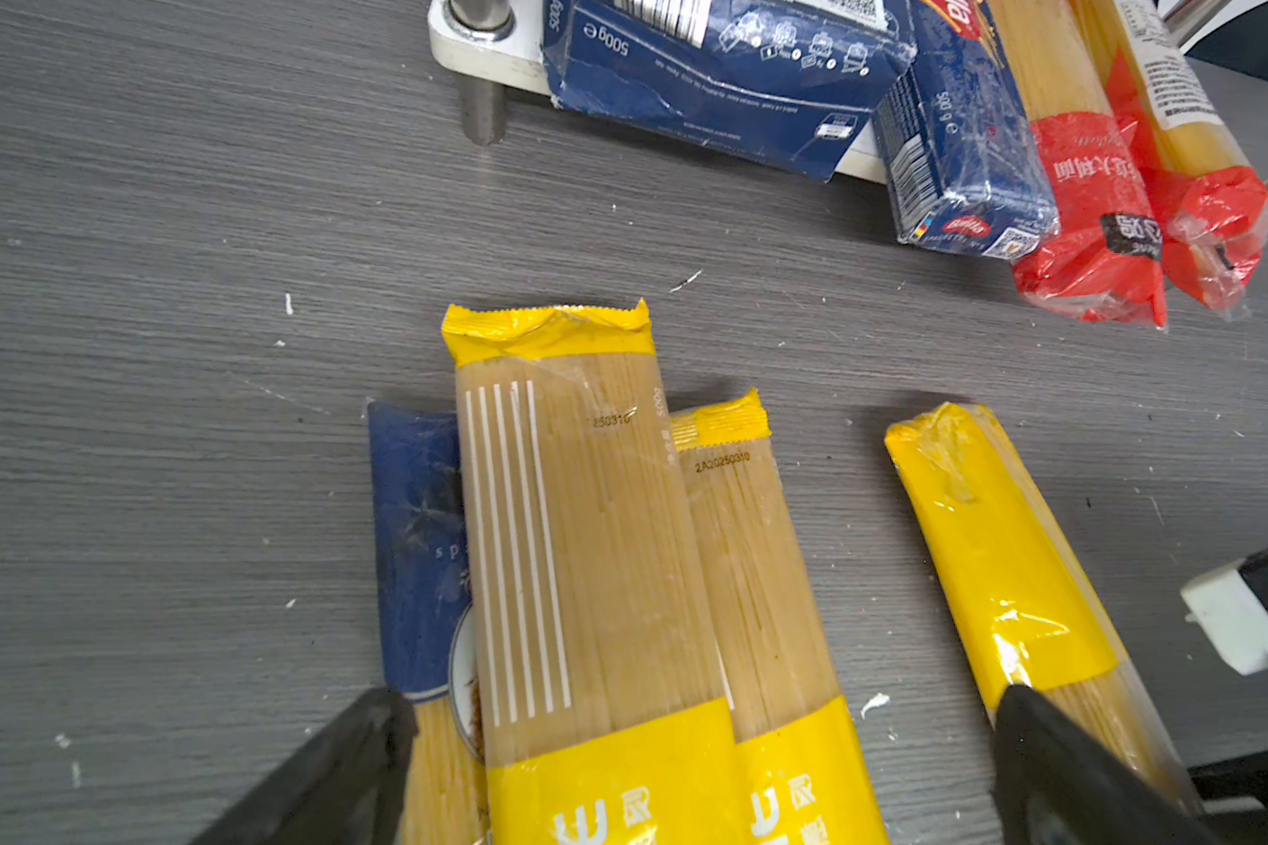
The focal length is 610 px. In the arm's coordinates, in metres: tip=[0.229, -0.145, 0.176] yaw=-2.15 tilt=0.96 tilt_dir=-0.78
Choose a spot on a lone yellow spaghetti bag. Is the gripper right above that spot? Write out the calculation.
Lone yellow spaghetti bag: at (994, 545)
Going straight down, the gripper lands at: (582, 717)
Error right in the image ~ 0.191 m
Error up in the image ~ 0.066 m
Image right, in the arm's axes = (cos(yaw), sin(yaw)) = (cos(-2.15), sin(-2.15)) = (-0.547, -0.837)
Image up, in the arm's axes = (-sin(yaw), cos(yaw)) = (0.837, -0.547)
Move = error right * image right + error up * image up = 0.191 * (-0.547, -0.837) + 0.066 * (0.837, -0.547) = (-0.049, -0.196) m
Goal = tip + move = (0.229, -0.145) + (-0.049, -0.196) = (0.180, -0.341) m
Distance to move = sqrt((-0.049)**2 + (-0.196)**2) = 0.202 m
Lined up (within 0.02 m)? 0.202 >= 0.02, so no
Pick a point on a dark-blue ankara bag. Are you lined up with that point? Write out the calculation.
Dark-blue ankara bag: at (417, 537)
Going straight down, the gripper lands at: (582, 717)
Error right in the image ~ -0.061 m
Error up in the image ~ 0.055 m
Image right, in the arm's axes = (cos(yaw), sin(yaw)) = (cos(-2.15), sin(-2.15)) = (-0.547, -0.837)
Image up, in the arm's axes = (-sin(yaw), cos(yaw)) = (0.837, -0.547)
Move = error right * image right + error up * image up = -0.061 * (-0.547, -0.837) + 0.055 * (0.837, -0.547) = (0.079, 0.021) m
Goal = tip + move = (0.229, -0.145) + (0.079, 0.021) = (0.308, -0.124) m
Distance to move = sqrt(0.079**2 + 0.021**2) = 0.082 m
Lined up (within 0.02 m)? 0.082 >= 0.02, so no
